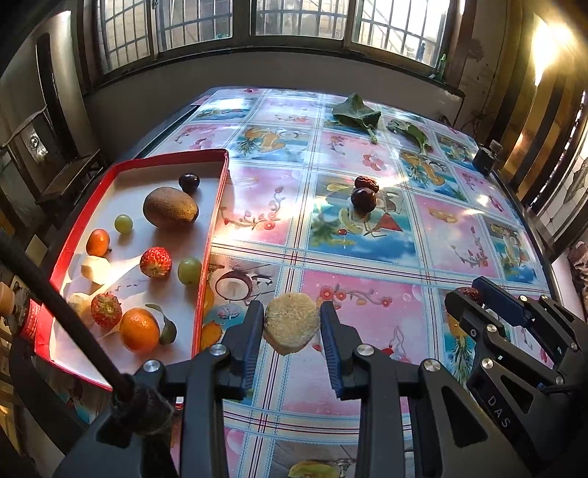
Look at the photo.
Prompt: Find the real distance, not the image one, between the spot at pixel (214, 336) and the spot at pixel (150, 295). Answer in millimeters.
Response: 72

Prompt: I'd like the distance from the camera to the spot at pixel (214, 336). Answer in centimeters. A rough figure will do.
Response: 16

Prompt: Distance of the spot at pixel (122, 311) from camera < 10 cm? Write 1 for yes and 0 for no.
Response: 0

